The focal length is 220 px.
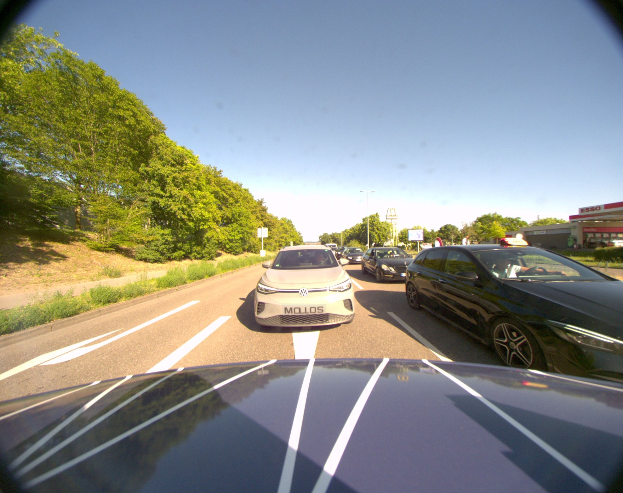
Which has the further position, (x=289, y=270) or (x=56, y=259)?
(x=56, y=259)

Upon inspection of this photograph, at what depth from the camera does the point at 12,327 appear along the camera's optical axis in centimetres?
398

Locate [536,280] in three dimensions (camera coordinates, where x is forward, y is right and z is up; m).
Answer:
(3.76, 3.85, -0.55)

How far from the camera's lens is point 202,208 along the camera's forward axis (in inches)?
667

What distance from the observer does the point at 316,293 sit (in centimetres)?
373

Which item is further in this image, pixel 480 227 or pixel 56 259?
pixel 480 227

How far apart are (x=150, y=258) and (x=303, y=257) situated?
45.2 ft

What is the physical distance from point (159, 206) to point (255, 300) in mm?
14424

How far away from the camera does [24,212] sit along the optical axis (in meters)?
9.87

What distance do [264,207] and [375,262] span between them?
38.0 m

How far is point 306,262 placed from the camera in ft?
16.7

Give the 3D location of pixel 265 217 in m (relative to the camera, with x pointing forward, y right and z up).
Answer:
(45.83, -9.94, 6.61)

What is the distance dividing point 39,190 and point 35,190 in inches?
4.2

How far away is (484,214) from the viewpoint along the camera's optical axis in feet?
225

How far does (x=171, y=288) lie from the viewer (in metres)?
8.48

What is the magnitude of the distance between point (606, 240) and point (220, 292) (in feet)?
186

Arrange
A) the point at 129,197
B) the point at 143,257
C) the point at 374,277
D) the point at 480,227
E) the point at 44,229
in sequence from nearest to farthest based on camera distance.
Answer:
the point at 374,277 → the point at 44,229 → the point at 143,257 → the point at 129,197 → the point at 480,227

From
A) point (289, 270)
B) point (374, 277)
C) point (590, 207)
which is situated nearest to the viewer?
point (289, 270)

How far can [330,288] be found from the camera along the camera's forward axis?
3.86 meters

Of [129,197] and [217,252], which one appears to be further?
[217,252]

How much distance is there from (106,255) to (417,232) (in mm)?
55015

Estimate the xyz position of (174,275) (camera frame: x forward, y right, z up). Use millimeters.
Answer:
(9060, -5740, -1116)

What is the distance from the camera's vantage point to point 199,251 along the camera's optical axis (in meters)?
19.2
